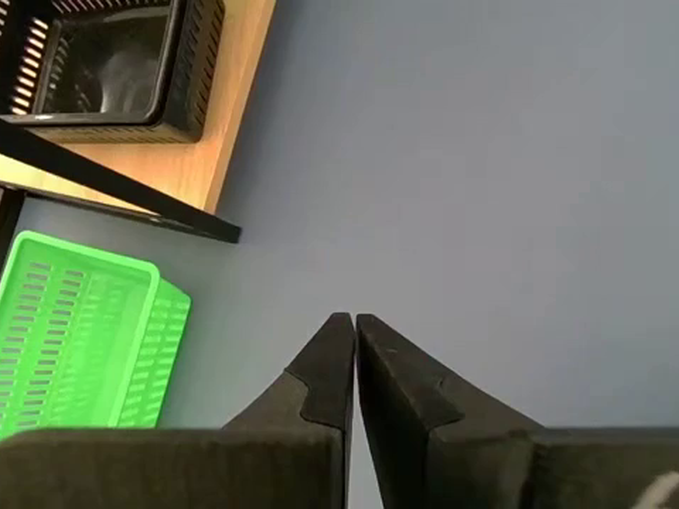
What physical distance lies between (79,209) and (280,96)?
0.588 feet

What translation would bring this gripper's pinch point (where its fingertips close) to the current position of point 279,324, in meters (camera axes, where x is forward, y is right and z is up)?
(0.168, -0.040, -0.023)

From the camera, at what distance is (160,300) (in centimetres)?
25.5

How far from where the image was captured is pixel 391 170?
0.280m

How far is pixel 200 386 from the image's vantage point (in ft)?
0.927

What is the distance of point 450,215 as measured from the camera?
0.870 feet

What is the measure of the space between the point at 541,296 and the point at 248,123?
0.213 m

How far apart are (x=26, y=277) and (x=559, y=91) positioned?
34.3 cm

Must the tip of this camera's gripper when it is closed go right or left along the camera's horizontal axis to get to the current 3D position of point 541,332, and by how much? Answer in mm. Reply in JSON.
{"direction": "right", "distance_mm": 100}

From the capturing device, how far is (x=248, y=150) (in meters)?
0.309

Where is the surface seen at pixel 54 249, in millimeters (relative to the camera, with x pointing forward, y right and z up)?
(278, -181, 3)

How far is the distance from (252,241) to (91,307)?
13.2 cm

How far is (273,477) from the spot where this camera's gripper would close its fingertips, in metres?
0.076

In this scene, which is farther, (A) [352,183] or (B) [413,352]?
(A) [352,183]

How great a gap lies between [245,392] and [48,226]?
0.216m

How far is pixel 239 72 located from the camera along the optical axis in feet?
0.892

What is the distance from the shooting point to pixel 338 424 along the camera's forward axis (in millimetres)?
61

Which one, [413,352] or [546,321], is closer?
[413,352]

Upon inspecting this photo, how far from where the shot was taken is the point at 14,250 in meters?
0.272

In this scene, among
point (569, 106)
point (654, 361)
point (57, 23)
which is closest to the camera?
point (654, 361)

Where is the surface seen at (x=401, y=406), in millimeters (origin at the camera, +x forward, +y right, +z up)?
(69, 9, -23)

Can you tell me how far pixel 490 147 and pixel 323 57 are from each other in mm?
128

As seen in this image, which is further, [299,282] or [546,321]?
[299,282]

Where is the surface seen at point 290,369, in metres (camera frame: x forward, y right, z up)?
(0.076, -0.008, -0.019)

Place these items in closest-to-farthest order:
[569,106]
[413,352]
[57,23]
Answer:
1. [413,352]
2. [569,106]
3. [57,23]

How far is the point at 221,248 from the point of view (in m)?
0.300

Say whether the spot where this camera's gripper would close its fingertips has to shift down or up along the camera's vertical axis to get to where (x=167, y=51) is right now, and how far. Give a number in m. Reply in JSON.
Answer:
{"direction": "up", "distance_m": 0.115}
